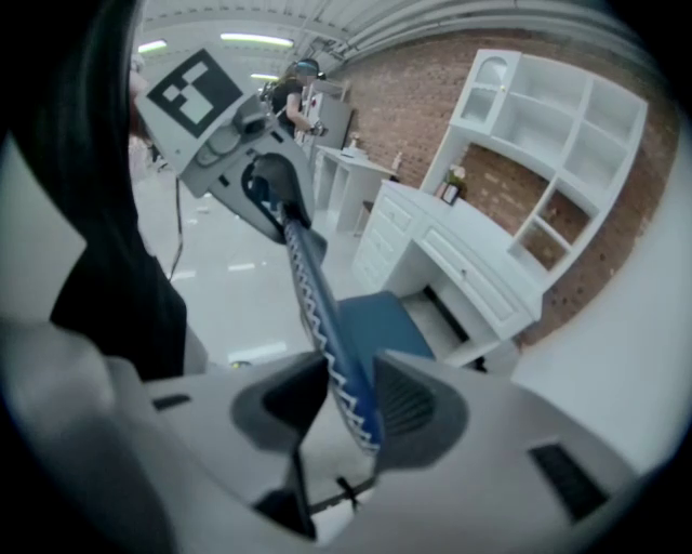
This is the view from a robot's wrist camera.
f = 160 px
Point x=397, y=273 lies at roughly 98 cm from the camera.
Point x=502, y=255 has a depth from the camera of 61 cm.
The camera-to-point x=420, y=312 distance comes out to 128 cm.
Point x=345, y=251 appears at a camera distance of 152 cm.
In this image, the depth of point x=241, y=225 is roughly 132 cm.
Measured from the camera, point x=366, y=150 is 186 cm away.
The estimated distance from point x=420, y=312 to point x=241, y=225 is 182 cm.
